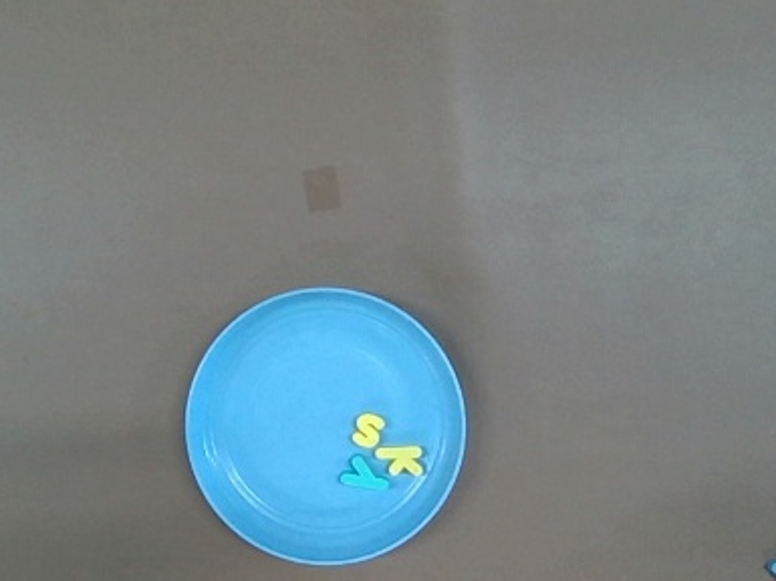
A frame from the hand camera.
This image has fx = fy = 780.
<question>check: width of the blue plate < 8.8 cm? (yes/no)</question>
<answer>no</answer>
